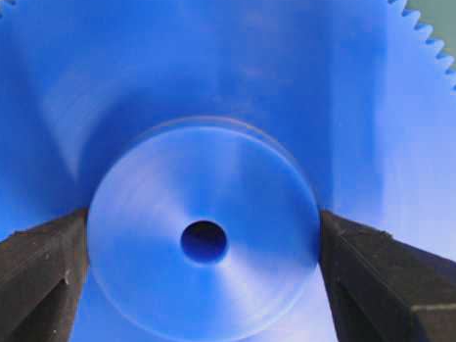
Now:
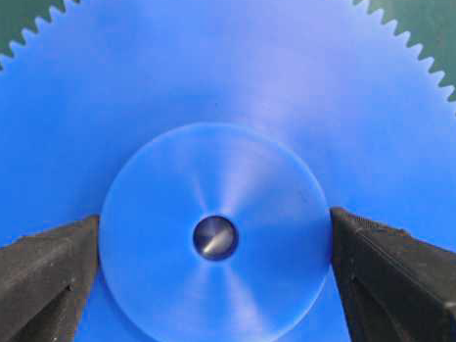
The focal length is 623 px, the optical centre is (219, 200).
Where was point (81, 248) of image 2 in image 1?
moved
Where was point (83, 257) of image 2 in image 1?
moved
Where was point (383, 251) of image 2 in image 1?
on the gripper
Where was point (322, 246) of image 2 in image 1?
moved
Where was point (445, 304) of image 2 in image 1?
on the gripper
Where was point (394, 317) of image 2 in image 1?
on the gripper
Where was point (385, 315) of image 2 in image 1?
on the gripper
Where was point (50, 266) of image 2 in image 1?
on the gripper
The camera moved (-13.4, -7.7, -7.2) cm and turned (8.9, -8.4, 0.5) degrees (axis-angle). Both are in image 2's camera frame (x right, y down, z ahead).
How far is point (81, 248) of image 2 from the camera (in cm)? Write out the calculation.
Match in image 1: it moved, so can't triangulate
Estimated depth ≈ 16.6 cm
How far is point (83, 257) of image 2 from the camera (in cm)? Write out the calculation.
Match in image 1: it moved, so can't triangulate
Estimated depth ≈ 16.5 cm
